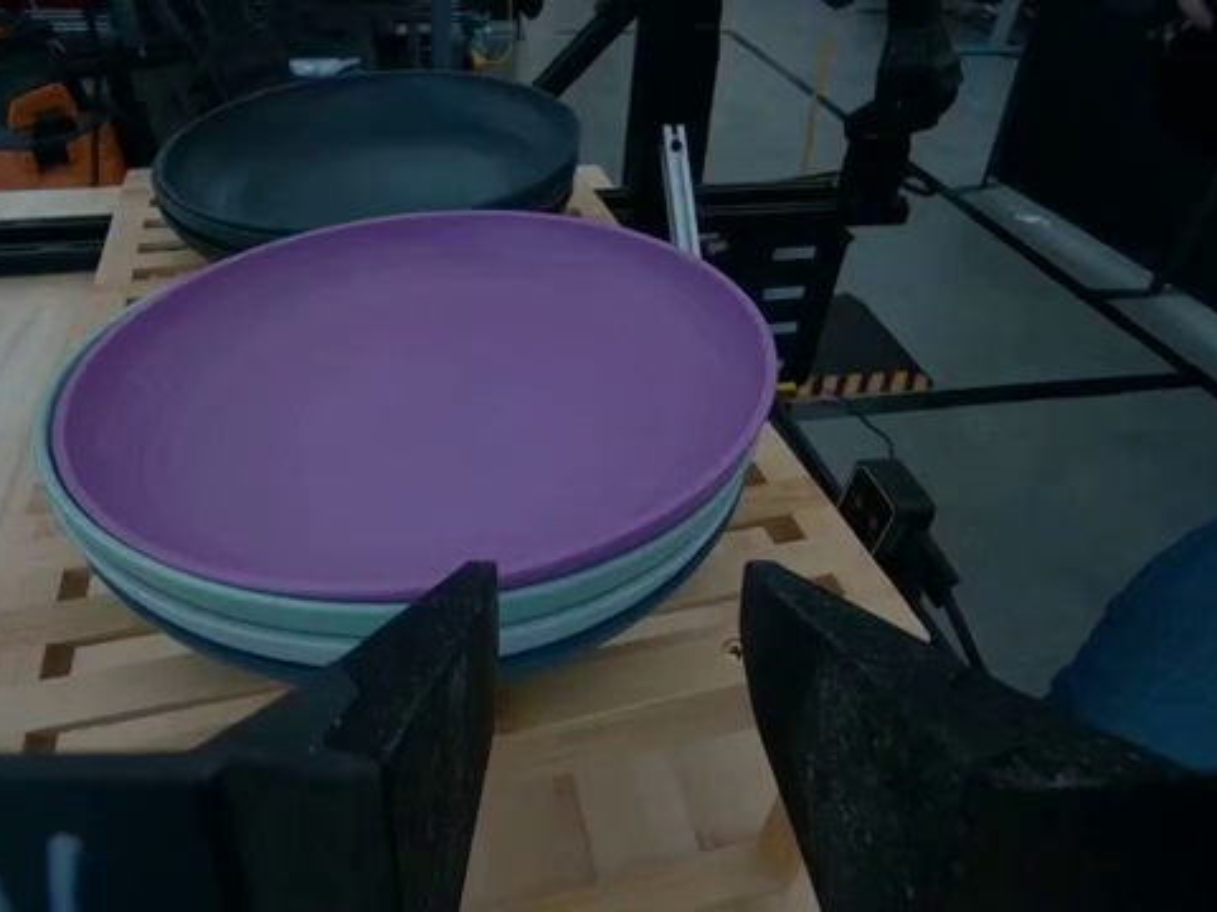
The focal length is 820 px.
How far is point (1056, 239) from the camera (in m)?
2.603
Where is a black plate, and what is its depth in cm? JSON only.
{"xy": [325, 153], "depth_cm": 44.6}
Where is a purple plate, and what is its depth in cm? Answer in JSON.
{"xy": [432, 391], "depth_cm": 27.7}
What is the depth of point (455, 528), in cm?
22.9
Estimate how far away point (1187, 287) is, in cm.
221.4
